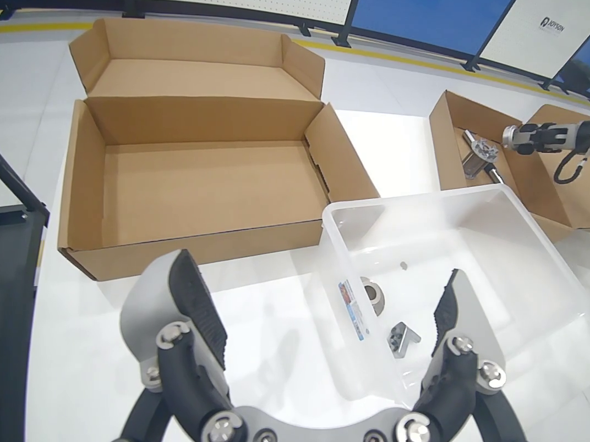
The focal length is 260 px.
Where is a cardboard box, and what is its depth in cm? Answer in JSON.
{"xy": [206, 142], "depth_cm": 38.7}
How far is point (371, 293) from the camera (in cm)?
32.5
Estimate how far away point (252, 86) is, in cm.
41.8
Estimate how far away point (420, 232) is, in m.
0.40
